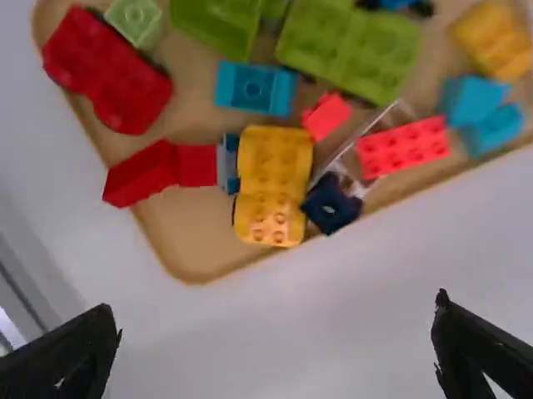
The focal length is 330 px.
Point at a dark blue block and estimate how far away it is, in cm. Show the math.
Location: (331, 205)
Opposite edges: (313, 188), (348, 223)
Span in the image = √((348 − 313)² + (223 − 188)²) = 49 px
Physical span ≈ 3.6 cm
Depth = focal length × physical span ÷ span in the image = 330 × 3.6 ÷ 49 = 24.2 cm
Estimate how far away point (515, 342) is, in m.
0.07
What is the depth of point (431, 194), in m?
0.27
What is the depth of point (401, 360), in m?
0.31
